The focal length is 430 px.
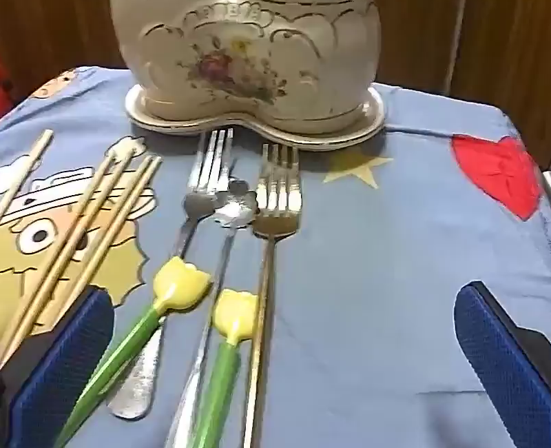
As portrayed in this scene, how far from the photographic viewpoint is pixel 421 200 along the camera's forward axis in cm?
24.1

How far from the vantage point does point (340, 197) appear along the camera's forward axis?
24.5 centimetres

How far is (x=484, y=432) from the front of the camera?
0.469 feet

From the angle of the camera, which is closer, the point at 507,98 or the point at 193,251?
the point at 193,251

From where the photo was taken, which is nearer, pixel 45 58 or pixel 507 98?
pixel 507 98

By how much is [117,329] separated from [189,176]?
0.11 m

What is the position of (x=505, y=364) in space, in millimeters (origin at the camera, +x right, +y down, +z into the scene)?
(52, 33, 83)

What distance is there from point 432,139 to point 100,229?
22.8 cm

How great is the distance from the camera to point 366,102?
0.28m

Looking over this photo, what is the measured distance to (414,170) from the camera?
260 mm

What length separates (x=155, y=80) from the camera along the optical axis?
247mm

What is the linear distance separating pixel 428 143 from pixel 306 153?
0.09m

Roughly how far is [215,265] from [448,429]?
0.445 ft

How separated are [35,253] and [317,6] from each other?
20.9cm

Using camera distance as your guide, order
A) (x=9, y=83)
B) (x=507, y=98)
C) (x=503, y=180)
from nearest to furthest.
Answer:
(x=503, y=180) < (x=507, y=98) < (x=9, y=83)

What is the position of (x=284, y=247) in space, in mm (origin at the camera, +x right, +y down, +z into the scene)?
(4, 12, 221)

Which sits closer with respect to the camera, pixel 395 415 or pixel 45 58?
pixel 395 415

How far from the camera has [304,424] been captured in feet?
0.51

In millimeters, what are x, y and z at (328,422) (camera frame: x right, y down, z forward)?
(21, 79, 155)

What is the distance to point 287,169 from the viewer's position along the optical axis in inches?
10.24

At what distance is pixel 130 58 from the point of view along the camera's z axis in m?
0.24

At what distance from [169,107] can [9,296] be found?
15.6cm

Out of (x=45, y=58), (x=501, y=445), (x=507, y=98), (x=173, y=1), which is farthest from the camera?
(x=45, y=58)
